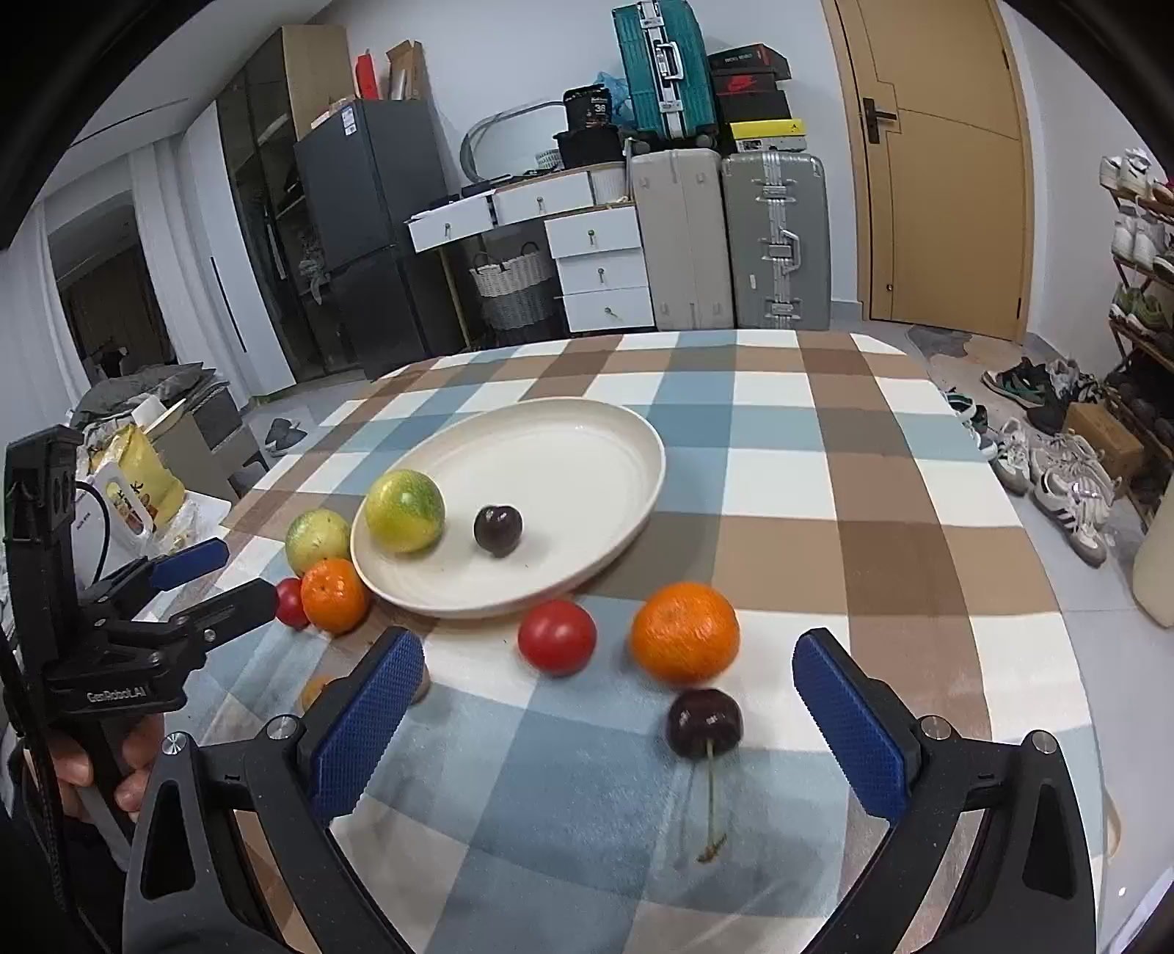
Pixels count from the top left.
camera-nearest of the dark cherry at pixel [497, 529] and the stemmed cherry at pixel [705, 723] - the stemmed cherry
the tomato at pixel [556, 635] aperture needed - 31mm
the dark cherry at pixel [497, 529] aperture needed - 27mm
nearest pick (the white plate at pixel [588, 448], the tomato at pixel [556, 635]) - the tomato
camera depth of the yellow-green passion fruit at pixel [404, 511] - 231mm
